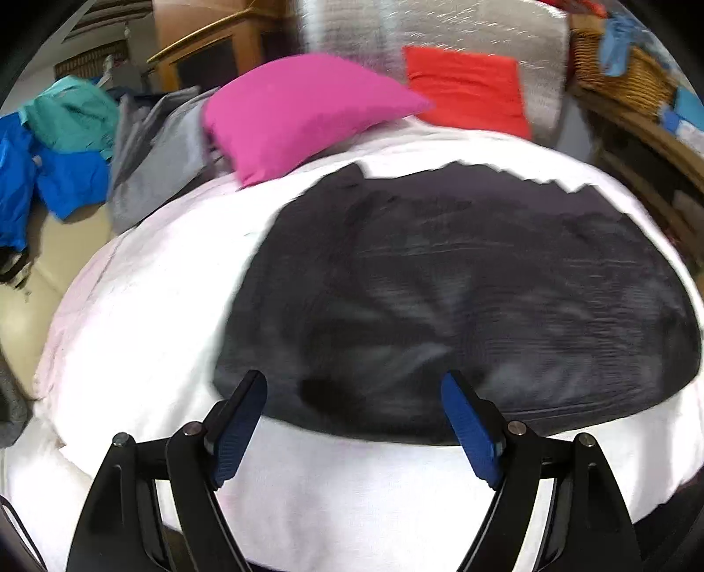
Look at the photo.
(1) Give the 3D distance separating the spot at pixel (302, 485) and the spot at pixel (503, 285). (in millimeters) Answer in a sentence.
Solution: Measured point to point, the spot at pixel (302, 485) and the spot at pixel (503, 285) are 173 mm apart.
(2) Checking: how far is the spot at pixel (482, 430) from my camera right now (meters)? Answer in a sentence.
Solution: The spot at pixel (482, 430) has a depth from the camera of 0.069 m.
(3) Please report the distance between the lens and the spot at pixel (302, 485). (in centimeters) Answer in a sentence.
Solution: From where the picture was taken, the spot at pixel (302, 485) is about 14.2 cm away.
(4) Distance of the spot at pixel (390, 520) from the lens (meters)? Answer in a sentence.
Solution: The spot at pixel (390, 520) appears at a camera distance of 0.125 m.
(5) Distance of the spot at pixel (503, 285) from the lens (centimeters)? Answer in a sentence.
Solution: The range from the camera to the spot at pixel (503, 285) is 13.7 cm.
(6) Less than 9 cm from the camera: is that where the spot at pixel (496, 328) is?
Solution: Nope
